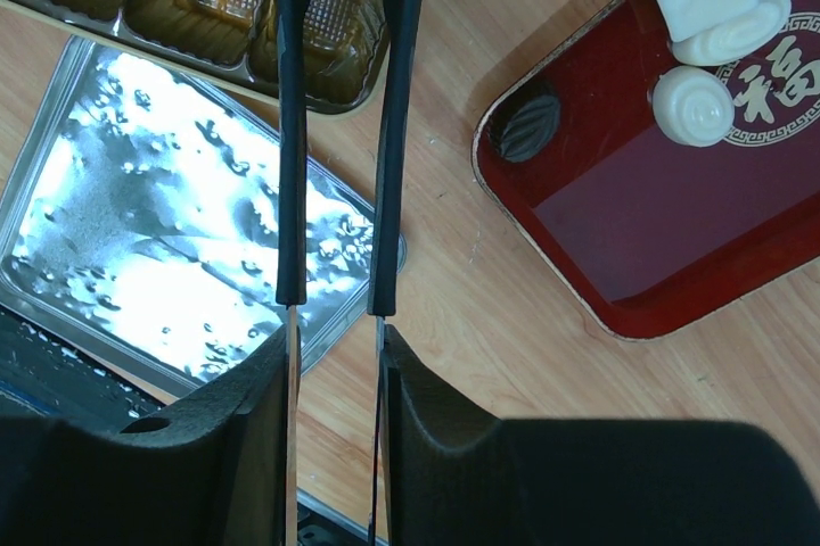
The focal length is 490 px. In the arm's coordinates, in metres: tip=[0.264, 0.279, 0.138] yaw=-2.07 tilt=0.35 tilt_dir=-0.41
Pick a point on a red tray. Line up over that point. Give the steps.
Red tray: at (669, 224)
Going straight down, the gripper lands at: (355, 197)
Offset right in the image ≈ 0.162 m
Offset up in the image ≈ -0.013 m
Image right, in the arm's axes = (cos(yaw), sin(yaw)) = (cos(-2.07), sin(-2.07)) = (-0.479, -0.878)
Image up, in the arm's axes = (-sin(yaw), cos(yaw)) = (0.878, -0.479)
Move = offset right × image right + offset up × image up = 0.162 × (-0.479, -0.878) + (-0.013) × (0.878, -0.479) = (-0.089, -0.136) m
New position = tip + move = (0.264, 0.279) + (-0.089, -0.136) = (0.175, 0.143) m
Length of the move = √((-0.089)² + (-0.136)²) = 0.163 m
Lined up already (within 0.02 m)? 0.163 ≥ 0.02, so no
